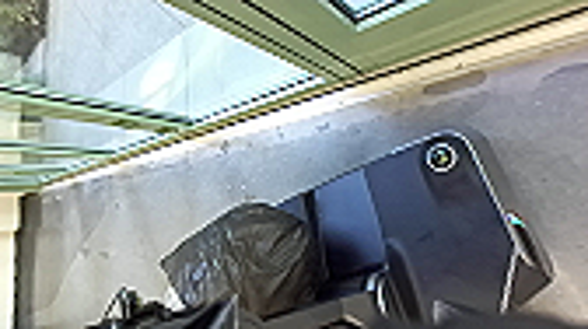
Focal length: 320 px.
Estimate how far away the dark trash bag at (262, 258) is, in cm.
65.1
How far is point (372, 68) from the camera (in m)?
0.952
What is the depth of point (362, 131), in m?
1.034
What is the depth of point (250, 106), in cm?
130.9
